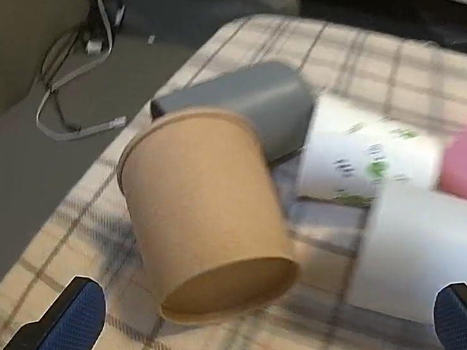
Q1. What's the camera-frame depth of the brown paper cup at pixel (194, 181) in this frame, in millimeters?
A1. 181 mm or so.

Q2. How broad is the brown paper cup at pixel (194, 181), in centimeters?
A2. About 7.2 cm.

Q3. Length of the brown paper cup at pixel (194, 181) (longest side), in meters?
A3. It comes to about 0.115 m.

